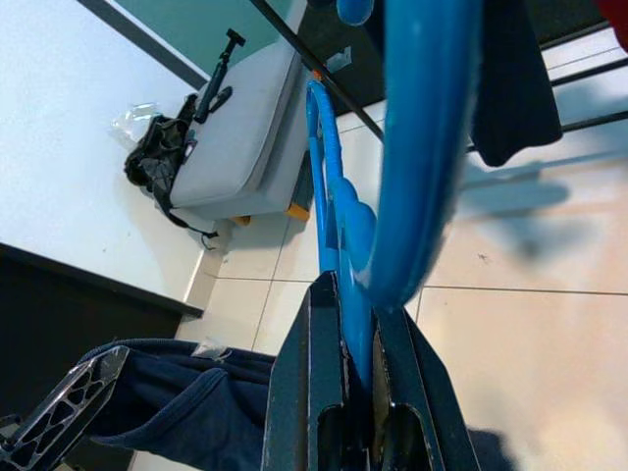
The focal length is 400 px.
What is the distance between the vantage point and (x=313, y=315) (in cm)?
8.1

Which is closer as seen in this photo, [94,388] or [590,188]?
[94,388]

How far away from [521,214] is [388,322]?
907 mm

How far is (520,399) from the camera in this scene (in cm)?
74.5

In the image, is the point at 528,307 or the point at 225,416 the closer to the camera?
the point at 225,416

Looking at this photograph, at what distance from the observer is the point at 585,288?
0.74 meters

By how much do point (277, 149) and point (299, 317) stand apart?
3.751ft

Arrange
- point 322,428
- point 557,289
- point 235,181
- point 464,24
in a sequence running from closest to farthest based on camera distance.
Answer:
point 464,24, point 322,428, point 557,289, point 235,181

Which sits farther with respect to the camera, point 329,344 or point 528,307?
point 528,307

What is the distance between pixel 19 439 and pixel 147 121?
1.30 m

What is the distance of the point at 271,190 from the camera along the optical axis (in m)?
1.17

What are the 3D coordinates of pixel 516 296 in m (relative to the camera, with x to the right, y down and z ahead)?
(0.416, 0.129, 0.812)

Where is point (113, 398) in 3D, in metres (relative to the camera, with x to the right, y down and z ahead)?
(-0.116, 0.099, 0.243)

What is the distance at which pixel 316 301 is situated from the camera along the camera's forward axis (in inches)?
3.33

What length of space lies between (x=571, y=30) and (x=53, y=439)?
4.172ft

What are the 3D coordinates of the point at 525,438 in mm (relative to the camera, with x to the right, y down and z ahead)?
(384, 364, 719)

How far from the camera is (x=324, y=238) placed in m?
0.13

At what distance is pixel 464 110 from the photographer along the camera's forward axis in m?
0.04

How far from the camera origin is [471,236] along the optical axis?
3.012ft

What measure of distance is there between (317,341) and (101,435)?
0.728 feet

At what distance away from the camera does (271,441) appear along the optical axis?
63 millimetres

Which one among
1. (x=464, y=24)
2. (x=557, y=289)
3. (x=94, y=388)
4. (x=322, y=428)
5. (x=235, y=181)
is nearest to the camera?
(x=464, y=24)

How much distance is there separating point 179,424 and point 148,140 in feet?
3.95
